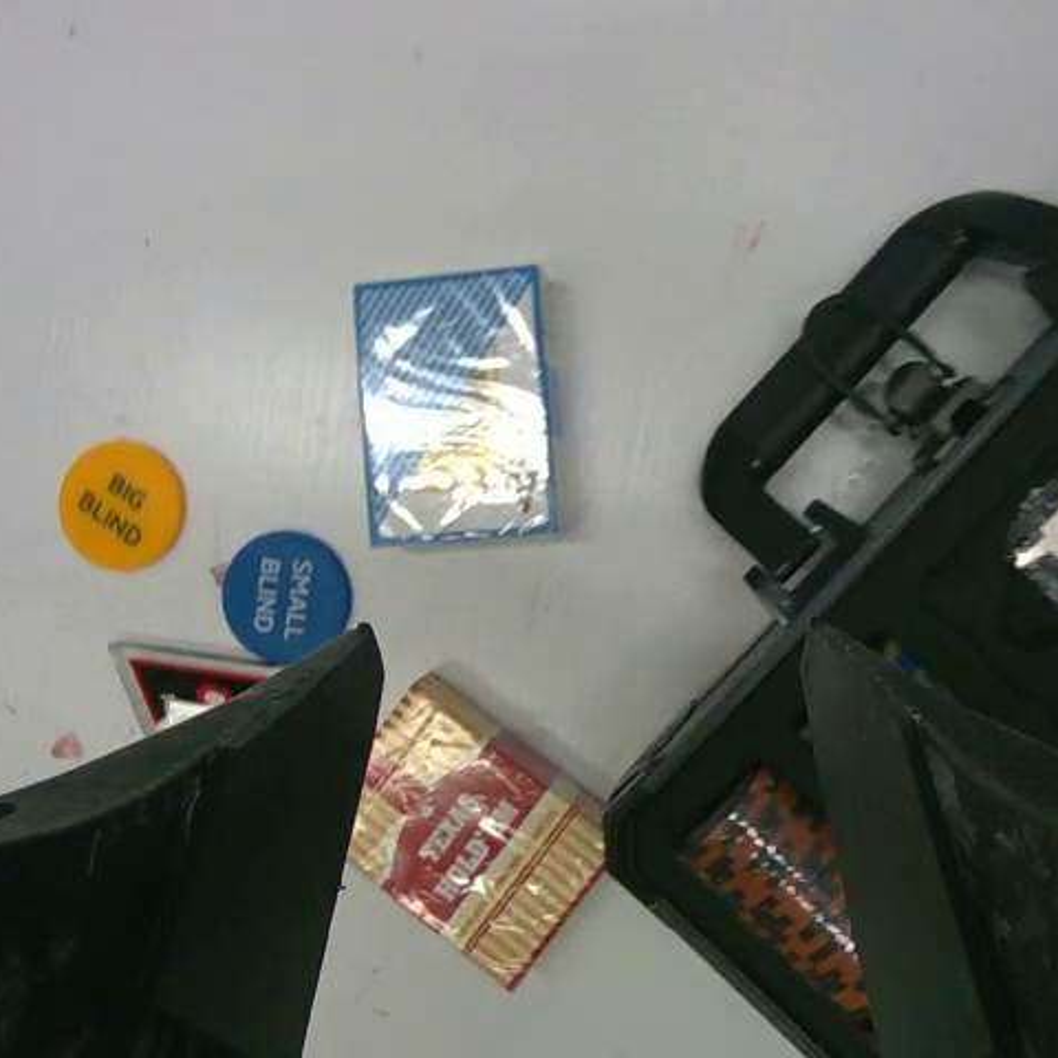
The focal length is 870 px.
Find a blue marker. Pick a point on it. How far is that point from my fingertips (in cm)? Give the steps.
Where the fingertips would meet: pixel (590, 648), depth ≈ 14.9 cm
Blue marker: pixel (289, 596), depth ≈ 31.8 cm
Forward = object depth - fingertip depth = 31.8 - 14.9 = 16.9 cm
Right of the fingertips ≈ -11.8 cm
Down from the fingertips ≈ 0.4 cm
Distance = √(forward² + right² + down²) = √(16.9² + (-11.8)² + 0.4²) = 20.6 cm
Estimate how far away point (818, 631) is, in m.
0.140
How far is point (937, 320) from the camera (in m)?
0.287
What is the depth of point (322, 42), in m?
0.314
